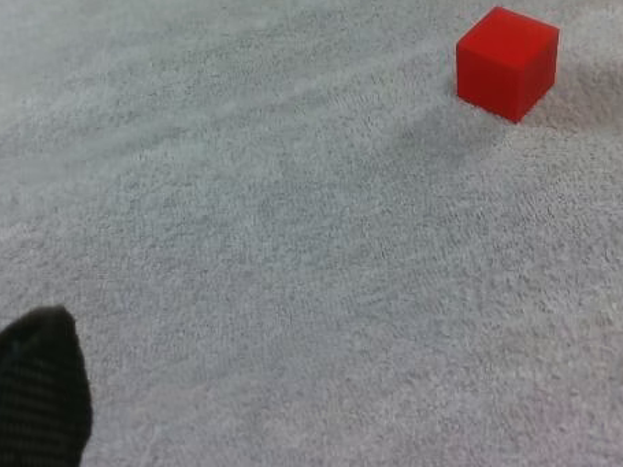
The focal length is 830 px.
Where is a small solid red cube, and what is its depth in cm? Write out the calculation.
Pixel: (508, 55)
Opposite edges: (458, 45), (553, 81)
Size in pixels = √((553 - 458)² + (81 - 45)²) = 102 px
Actual size ≈ 5.5 cm
Depth = focal length · actual size / size in pixels = 830 · 5.5 / 102 = 44.8 cm
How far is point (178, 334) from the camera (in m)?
0.37
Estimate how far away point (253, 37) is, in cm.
50.4
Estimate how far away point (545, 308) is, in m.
0.35
